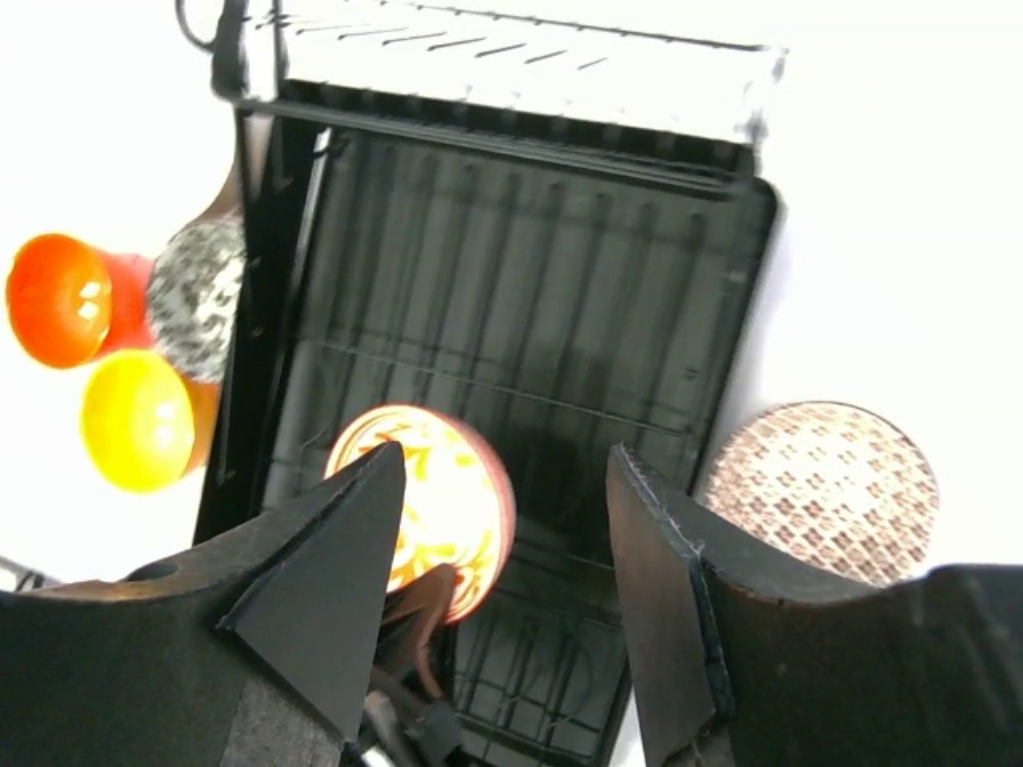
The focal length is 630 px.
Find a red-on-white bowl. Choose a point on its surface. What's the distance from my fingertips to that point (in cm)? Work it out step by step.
Where the fingertips would meet: pixel (501, 457), depth ≈ 14.9 cm
Red-on-white bowl: pixel (459, 499), depth ≈ 33.9 cm
Forward = object depth - fingertip depth = 33.9 - 14.9 = 19.0 cm
Right of the fingertips ≈ -3.0 cm
Down from the fingertips ≈ 4.6 cm
Straight-line distance = sqrt(forward^2 + right^2 + down^2) = sqrt(19.0^2 + (-3.0)^2 + 4.6^2) = 19.8 cm
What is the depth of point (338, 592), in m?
0.099
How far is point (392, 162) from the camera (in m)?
0.425
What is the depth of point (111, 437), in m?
0.488
